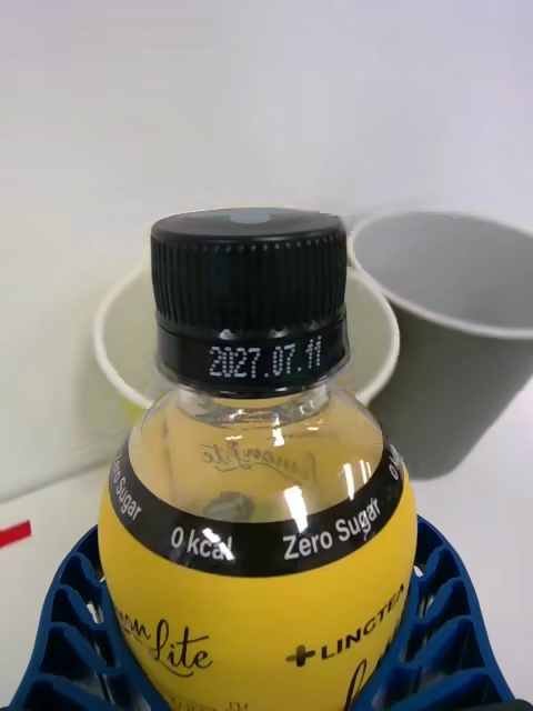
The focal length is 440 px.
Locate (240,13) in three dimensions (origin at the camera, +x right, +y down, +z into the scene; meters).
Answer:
(-0.016, -0.221, 0.278)

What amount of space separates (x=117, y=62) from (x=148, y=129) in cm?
4.0

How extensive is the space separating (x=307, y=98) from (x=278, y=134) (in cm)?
3.6

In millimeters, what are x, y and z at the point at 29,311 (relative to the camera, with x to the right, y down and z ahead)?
(-174, -34, 321)

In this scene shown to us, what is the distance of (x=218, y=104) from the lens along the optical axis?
0.301 metres

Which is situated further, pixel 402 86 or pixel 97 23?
pixel 402 86

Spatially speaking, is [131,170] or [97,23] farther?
[131,170]

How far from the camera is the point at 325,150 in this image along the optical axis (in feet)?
1.220

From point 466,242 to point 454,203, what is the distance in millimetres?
52

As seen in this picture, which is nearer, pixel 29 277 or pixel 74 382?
pixel 29 277

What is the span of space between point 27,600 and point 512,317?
0.524m

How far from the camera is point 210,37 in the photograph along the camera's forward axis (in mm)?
274

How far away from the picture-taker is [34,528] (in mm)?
416

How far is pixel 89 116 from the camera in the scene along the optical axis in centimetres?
26.6

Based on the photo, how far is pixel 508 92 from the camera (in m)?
0.417

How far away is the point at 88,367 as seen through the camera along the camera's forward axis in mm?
381

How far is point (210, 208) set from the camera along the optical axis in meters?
0.347

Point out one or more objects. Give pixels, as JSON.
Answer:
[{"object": "black screw cap", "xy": [250, 270]}]
